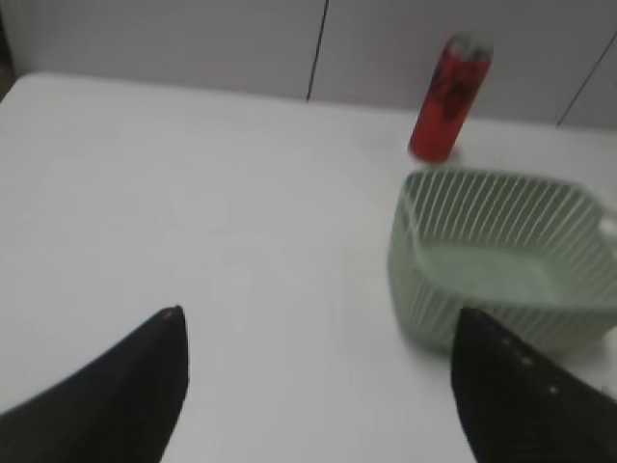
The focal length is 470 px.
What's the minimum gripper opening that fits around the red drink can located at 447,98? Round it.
6 centimeters

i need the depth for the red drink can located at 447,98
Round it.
60 centimeters

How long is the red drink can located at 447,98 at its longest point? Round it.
16 centimeters

